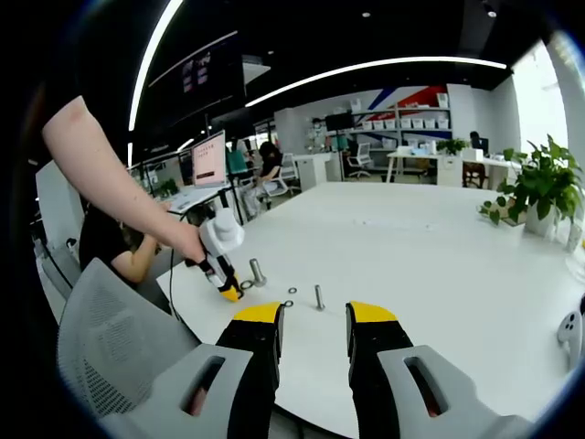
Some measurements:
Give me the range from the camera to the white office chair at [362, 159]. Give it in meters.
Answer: ~4.461 m
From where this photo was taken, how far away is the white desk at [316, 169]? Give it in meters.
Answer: ~3.590 m
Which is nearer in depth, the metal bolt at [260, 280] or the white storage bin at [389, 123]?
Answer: The metal bolt
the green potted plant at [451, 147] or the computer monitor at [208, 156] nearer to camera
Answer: The computer monitor
